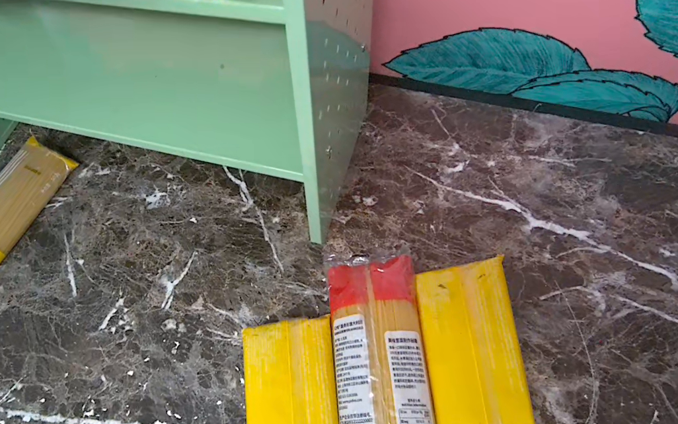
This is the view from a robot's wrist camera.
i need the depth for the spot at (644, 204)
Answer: 51.5 cm
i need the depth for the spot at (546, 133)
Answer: 56.4 cm
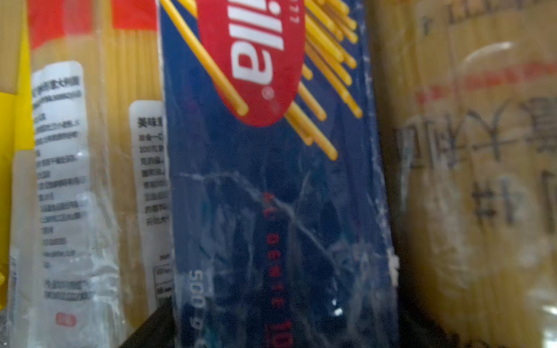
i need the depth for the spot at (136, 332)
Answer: 7.3 cm
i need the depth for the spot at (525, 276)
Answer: 6.0 cm
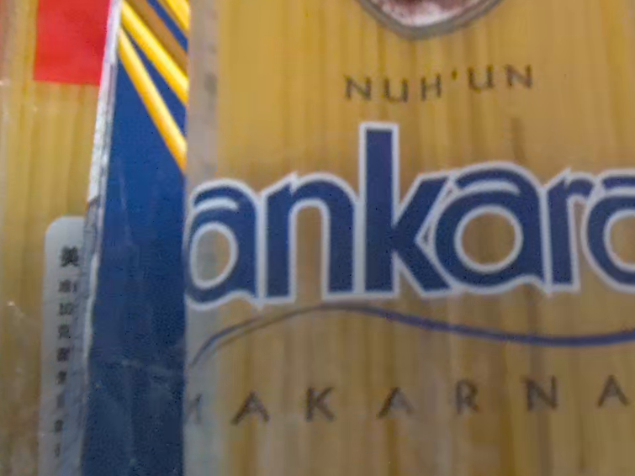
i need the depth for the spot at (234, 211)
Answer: 9.0 cm
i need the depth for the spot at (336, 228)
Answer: 8.4 cm
